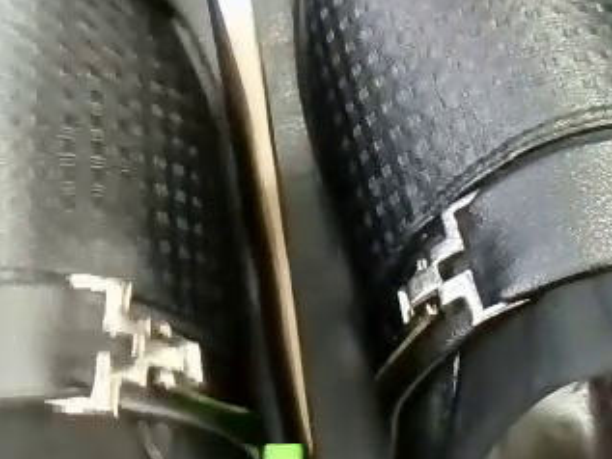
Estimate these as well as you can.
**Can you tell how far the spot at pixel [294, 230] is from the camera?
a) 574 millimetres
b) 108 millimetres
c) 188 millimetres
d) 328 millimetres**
c

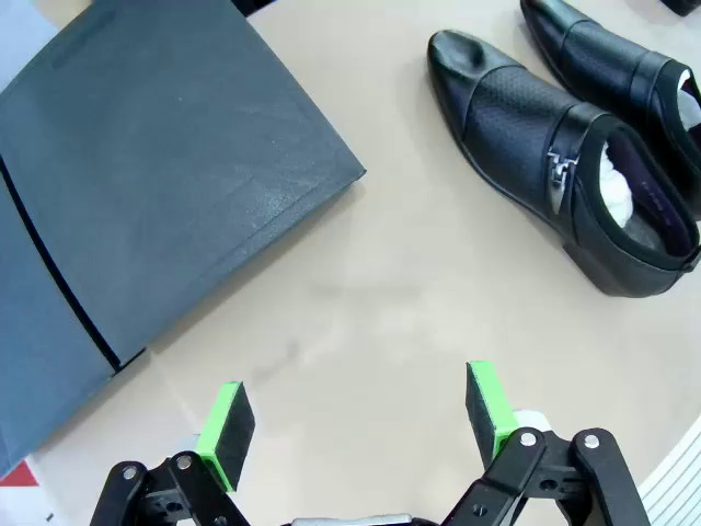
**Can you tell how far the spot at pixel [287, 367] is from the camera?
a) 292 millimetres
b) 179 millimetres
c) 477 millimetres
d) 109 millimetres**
a

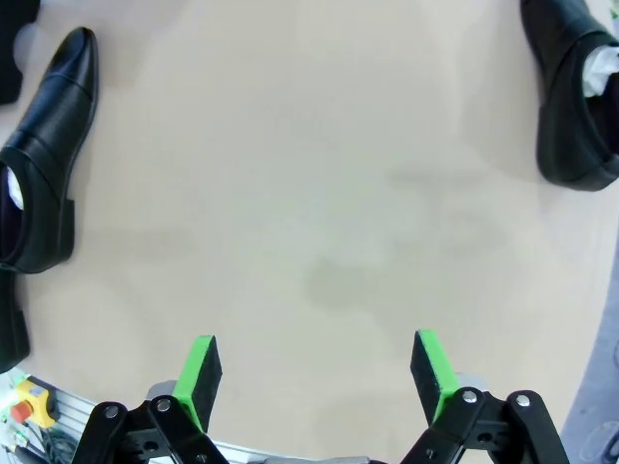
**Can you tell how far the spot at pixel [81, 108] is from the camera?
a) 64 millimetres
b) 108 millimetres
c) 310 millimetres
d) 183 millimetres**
c

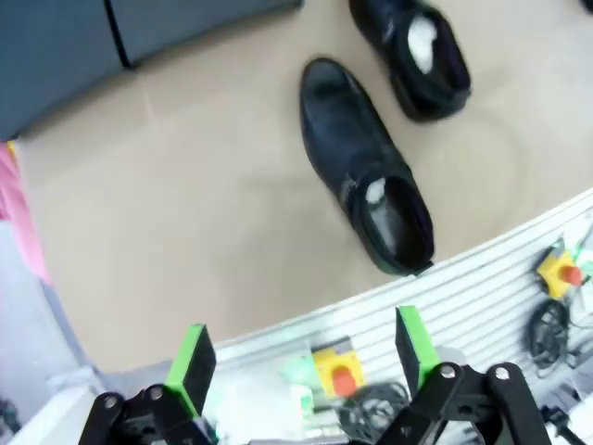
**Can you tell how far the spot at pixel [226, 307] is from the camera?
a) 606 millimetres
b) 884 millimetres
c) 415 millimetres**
c

